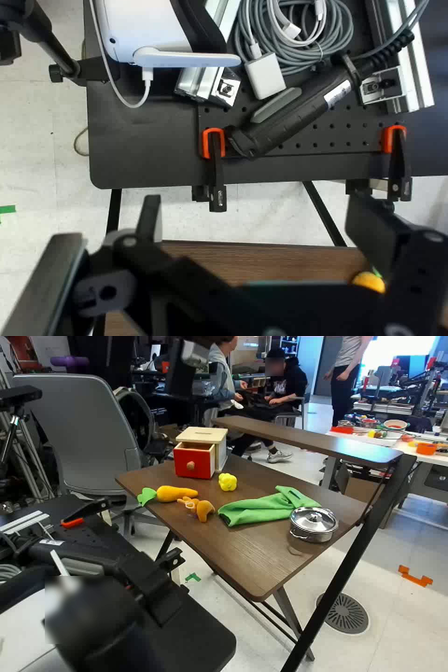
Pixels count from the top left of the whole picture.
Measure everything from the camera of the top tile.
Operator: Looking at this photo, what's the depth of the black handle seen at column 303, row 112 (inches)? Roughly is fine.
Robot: roughly 18 inches
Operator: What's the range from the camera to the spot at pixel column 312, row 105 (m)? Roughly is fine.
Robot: roughly 0.45 metres
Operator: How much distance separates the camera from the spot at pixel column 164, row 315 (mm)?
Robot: roughly 97 millimetres
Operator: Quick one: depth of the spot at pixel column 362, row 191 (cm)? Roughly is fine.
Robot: roughly 54 centimetres
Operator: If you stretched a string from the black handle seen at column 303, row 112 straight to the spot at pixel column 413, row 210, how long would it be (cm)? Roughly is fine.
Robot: roughly 118 centimetres
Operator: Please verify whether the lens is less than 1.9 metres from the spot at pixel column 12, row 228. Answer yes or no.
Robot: yes
